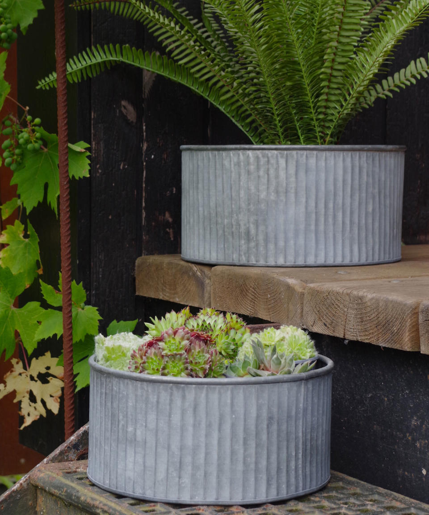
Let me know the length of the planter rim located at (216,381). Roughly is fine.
27 centimetres.
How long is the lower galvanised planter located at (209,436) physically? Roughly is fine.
26 centimetres.
